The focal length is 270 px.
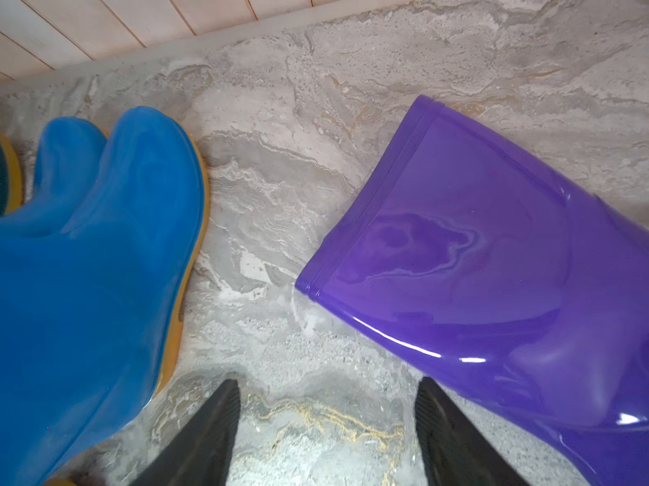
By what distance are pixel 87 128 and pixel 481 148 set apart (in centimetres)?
35.1

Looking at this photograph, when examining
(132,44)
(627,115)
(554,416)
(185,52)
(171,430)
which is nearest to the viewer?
(554,416)

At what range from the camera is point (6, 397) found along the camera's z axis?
14.2cm

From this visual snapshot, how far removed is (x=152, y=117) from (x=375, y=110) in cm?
19.2

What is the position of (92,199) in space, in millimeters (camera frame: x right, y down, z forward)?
(-189, -33, 226)

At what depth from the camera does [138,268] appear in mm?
215

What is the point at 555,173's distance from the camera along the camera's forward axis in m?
0.163

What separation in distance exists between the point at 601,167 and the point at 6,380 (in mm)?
384

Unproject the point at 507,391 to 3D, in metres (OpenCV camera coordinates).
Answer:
(0.106, 0.080, 0.156)

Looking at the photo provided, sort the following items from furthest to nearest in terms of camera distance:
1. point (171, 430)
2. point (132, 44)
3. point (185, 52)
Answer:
point (132, 44), point (185, 52), point (171, 430)

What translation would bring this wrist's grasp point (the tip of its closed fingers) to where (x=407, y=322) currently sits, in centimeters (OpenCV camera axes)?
(5.0, -0.2, 7.6)

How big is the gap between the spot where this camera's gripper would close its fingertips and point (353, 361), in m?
0.129

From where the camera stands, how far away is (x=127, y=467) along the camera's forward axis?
9.87 inches

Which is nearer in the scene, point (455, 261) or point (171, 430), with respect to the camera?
point (455, 261)

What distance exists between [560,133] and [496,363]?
0.168 meters

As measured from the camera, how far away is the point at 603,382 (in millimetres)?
143

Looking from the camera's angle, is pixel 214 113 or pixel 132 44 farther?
pixel 132 44

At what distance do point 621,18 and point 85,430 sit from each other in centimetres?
45.9

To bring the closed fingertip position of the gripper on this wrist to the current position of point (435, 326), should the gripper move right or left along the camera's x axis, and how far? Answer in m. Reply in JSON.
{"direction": "right", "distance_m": 0.066}

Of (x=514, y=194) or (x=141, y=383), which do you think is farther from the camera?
(x=141, y=383)

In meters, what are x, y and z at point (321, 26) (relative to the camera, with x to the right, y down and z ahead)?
(-0.003, -0.191, 0.255)

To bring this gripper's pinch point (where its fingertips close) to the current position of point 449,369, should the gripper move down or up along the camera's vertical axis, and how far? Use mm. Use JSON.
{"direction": "down", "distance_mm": 22}

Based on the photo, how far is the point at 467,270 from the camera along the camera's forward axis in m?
0.167

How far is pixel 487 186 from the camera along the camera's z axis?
17.0 centimetres

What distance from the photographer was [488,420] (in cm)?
19.4

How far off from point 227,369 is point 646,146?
358 mm

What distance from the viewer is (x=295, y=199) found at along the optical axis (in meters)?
0.242
